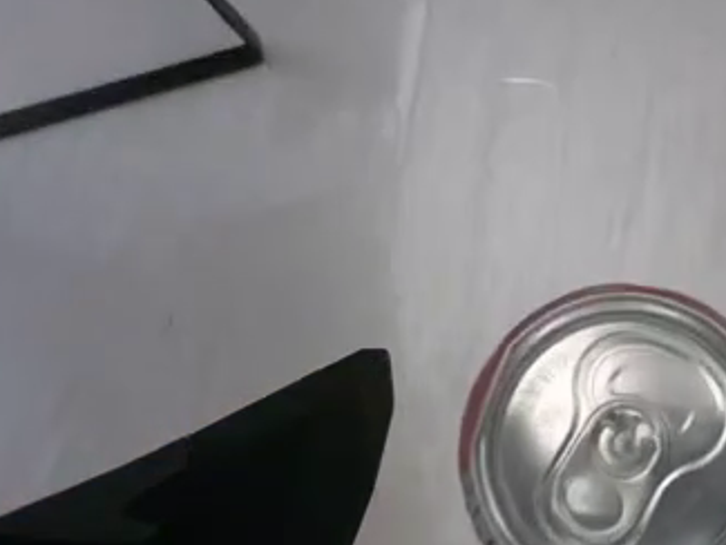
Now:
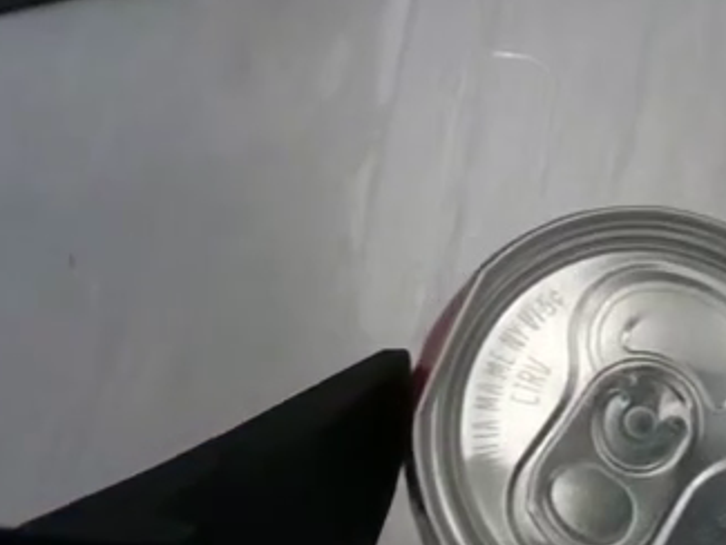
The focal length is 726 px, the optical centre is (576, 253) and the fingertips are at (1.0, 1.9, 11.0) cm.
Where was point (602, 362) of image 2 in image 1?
[595, 403]
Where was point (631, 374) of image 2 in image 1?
[616, 410]
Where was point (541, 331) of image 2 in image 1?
[552, 384]
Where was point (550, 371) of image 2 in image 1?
[560, 411]
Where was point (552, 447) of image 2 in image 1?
[565, 464]
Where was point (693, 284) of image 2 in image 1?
[658, 345]
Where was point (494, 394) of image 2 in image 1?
[522, 429]
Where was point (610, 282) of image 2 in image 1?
[599, 346]
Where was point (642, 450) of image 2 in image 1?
[626, 462]
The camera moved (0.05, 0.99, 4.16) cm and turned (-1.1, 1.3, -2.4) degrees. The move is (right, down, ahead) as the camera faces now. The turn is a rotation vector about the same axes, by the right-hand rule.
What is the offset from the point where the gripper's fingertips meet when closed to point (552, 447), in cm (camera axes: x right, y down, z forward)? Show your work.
Match in image 1: (565, 464)
Lens distortion: too large to triangulate
Estimated depth ≈ 9.2 cm
Right of the camera = (x − centre x) × depth / focal length = (552 − 576) × 9.2 / 726 = -0.3 cm
Down from the camera = (y − centre y) × depth / focal length = (447 − 253) × 9.2 / 726 = 2.5 cm
From the fingertips = (right, down, depth) − fingertips = (-0.3, 2.5, 9.2) − (1.0, 1.9, 11.0) = (-1.3, 0.6, -1.8) cm
Is that point where the fingertips would close? yes
